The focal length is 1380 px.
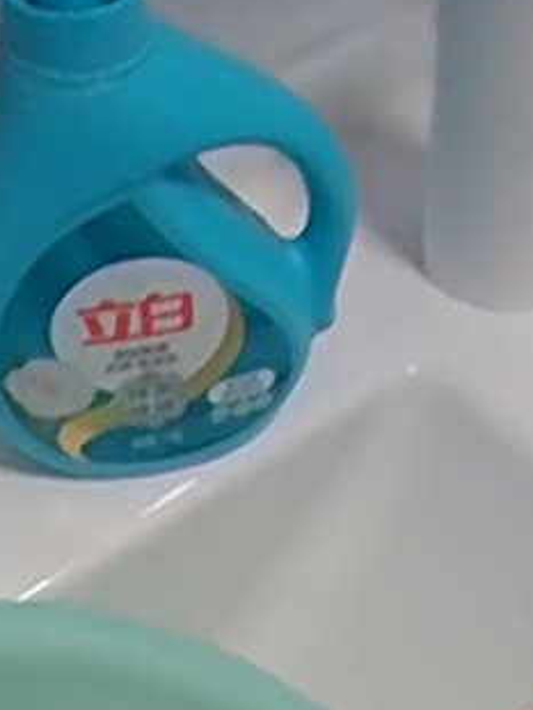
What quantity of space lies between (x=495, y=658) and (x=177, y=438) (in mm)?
195

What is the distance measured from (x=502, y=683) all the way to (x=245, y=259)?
25.2 cm

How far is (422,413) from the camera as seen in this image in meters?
0.625

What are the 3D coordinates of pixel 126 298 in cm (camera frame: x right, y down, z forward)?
(-5.0, -2.0, 50.5)

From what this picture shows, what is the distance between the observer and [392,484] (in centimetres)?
64.3

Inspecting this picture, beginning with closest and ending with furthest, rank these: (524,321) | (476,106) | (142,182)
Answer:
(142,182), (476,106), (524,321)

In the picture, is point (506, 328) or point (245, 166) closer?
point (245, 166)

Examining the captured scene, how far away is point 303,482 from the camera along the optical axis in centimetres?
66.4

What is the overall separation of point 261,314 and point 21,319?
89 mm

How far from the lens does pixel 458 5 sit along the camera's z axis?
1.769ft

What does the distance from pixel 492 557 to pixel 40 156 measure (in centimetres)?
28.8

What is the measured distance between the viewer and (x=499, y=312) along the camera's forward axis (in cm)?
65.3

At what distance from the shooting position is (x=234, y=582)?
0.688m

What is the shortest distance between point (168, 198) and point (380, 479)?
0.703 ft

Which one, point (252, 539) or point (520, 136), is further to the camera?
point (252, 539)

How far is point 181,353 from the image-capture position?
528 mm

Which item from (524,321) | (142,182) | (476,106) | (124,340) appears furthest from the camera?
(524,321)

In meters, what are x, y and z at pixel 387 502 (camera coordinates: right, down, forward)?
(0.057, 0.070, 0.647)

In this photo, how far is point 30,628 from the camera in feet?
1.680

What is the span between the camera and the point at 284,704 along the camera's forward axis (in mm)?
500

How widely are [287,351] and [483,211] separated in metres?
0.129

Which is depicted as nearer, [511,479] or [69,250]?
[69,250]

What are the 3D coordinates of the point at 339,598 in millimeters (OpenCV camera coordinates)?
(36, 120, 670)
